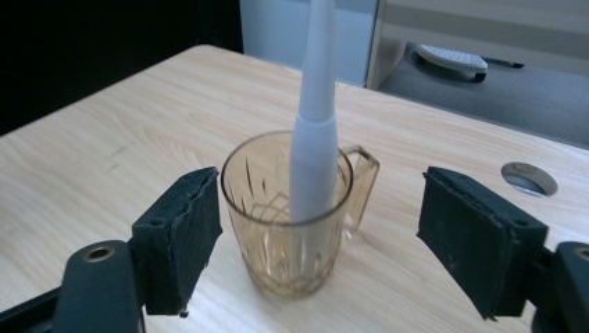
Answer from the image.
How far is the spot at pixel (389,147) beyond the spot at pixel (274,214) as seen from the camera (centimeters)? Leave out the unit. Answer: 11.9
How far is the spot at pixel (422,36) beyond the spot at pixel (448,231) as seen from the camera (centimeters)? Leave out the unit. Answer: 112.0
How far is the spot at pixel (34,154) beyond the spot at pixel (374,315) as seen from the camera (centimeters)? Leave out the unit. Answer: 13.6
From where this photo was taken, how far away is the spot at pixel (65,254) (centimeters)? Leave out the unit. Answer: 25.3
